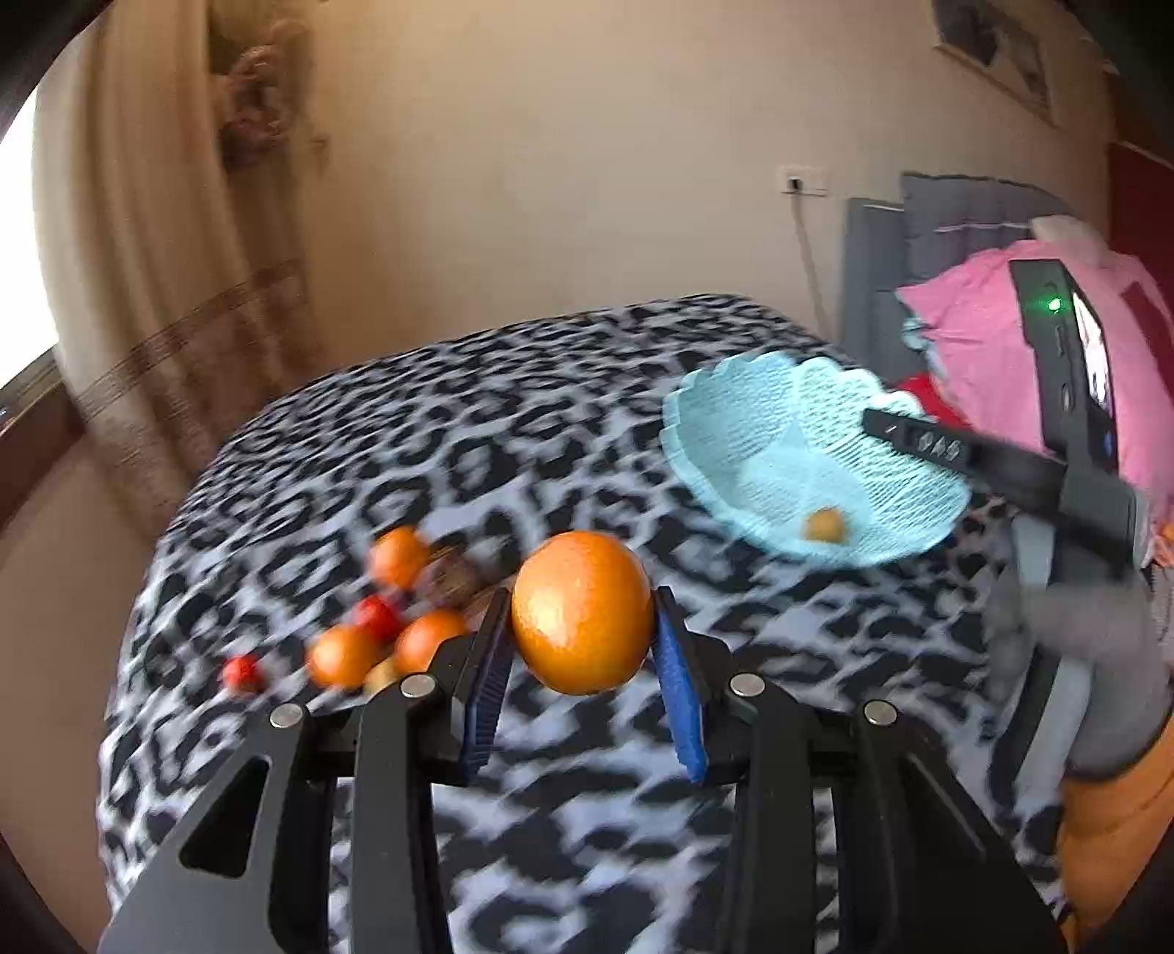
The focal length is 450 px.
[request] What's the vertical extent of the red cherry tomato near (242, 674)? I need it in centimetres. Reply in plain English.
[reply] As it sits, the red cherry tomato near (242, 674) is 1.7cm tall.
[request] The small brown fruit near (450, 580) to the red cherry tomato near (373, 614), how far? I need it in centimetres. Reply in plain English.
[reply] Between the small brown fruit near (450, 580) and the red cherry tomato near (373, 614), the distance is 5.1cm.
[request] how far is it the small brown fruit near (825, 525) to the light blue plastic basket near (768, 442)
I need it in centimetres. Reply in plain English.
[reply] The small brown fruit near (825, 525) and the light blue plastic basket near (768, 442) are 11.2cm apart.
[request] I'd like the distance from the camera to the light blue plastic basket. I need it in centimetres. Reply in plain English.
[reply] The camera sees the light blue plastic basket at a depth of 34.3cm.
